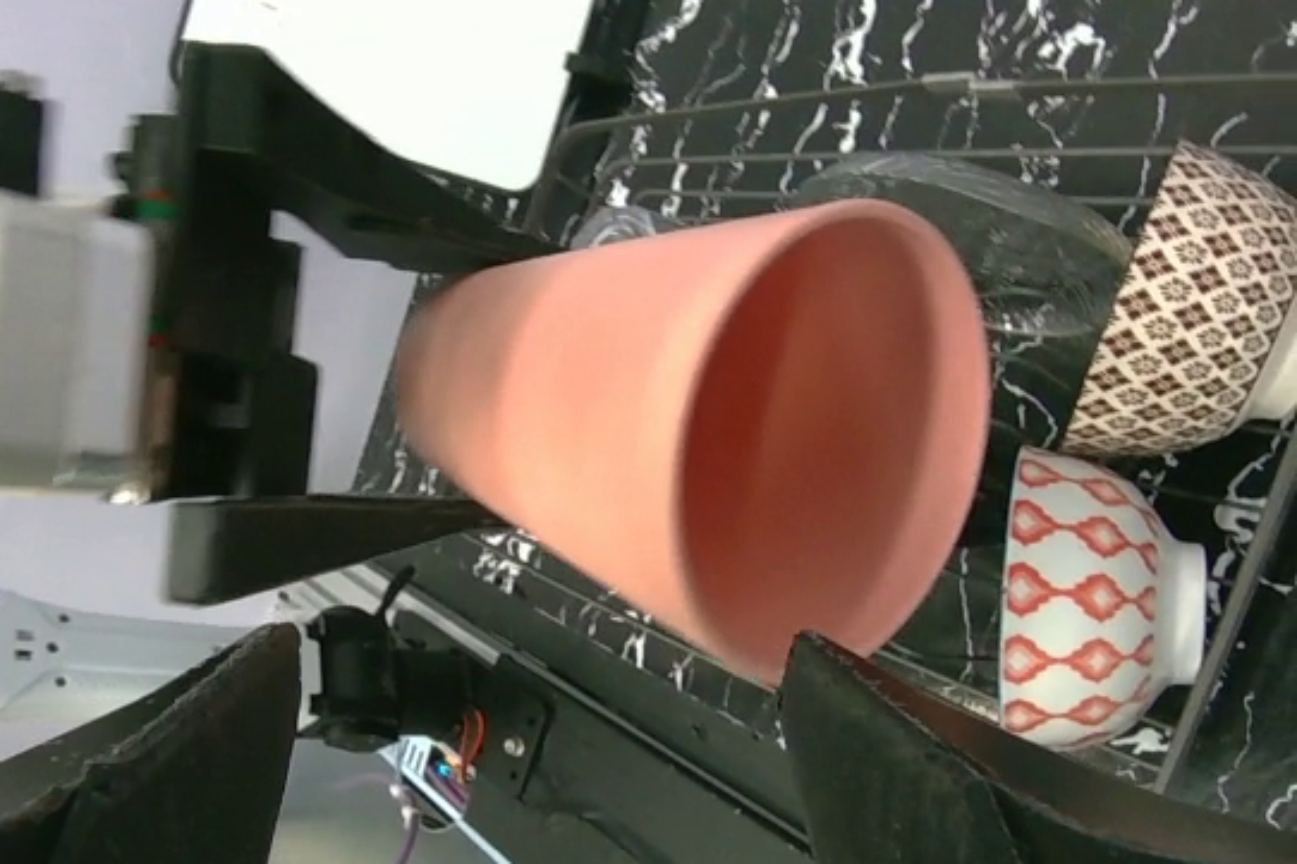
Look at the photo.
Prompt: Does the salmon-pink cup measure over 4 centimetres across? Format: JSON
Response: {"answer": true}

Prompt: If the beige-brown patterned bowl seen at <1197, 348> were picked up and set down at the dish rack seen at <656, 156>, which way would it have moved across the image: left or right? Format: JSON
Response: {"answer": "left"}

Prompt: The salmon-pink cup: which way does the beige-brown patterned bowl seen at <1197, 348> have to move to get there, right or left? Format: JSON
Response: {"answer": "left"}

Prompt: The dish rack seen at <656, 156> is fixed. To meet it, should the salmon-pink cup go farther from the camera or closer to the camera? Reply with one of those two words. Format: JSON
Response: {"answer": "farther"}

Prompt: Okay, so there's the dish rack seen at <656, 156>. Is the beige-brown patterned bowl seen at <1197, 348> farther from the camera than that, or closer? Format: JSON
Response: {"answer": "closer"}

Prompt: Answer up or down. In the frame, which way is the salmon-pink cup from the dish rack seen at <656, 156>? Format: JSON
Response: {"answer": "down"}

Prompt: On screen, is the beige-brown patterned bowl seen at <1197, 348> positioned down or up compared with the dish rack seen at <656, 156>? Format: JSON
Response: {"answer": "down"}

